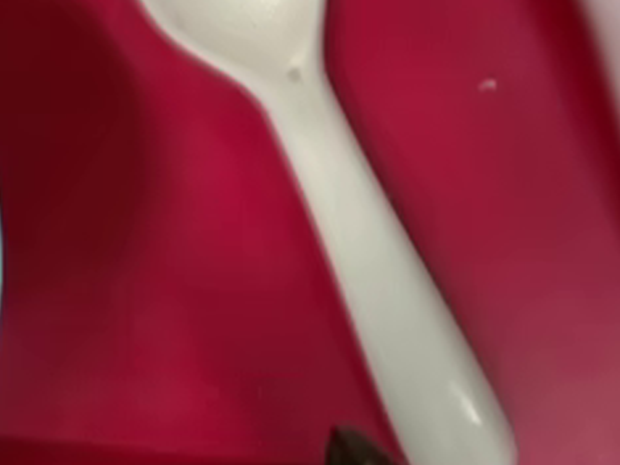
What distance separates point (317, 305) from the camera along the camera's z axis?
17.9 cm

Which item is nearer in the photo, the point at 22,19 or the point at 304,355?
the point at 22,19

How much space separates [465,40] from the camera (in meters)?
0.168

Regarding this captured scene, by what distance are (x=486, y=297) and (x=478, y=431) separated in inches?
1.09

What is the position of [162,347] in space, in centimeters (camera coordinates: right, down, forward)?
(-3.0, 2.3, 17.5)

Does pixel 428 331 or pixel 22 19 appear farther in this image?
pixel 428 331

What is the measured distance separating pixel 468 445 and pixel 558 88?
7.4cm

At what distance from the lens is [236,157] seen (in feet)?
0.540

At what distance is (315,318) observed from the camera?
0.592 feet

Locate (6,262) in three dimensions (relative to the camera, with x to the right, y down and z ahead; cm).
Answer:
(-5.9, 0.6, 16.1)

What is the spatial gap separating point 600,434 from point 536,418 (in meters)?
0.016

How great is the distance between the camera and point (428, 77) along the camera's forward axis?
0.168 m

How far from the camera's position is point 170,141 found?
16.0cm

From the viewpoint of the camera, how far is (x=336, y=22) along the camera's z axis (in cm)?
16.0

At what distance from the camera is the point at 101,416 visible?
0.582ft

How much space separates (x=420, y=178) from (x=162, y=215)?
5.1 centimetres

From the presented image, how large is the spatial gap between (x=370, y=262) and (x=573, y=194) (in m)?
0.046

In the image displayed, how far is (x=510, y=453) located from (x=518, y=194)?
5.6 cm

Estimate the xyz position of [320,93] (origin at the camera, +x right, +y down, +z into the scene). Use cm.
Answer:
(0.1, -2.5, 15.5)

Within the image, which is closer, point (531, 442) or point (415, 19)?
point (415, 19)

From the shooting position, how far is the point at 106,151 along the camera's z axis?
0.158 meters

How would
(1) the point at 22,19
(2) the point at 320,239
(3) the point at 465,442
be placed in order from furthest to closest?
(3) the point at 465,442
(2) the point at 320,239
(1) the point at 22,19

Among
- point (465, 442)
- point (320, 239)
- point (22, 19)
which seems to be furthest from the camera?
point (465, 442)
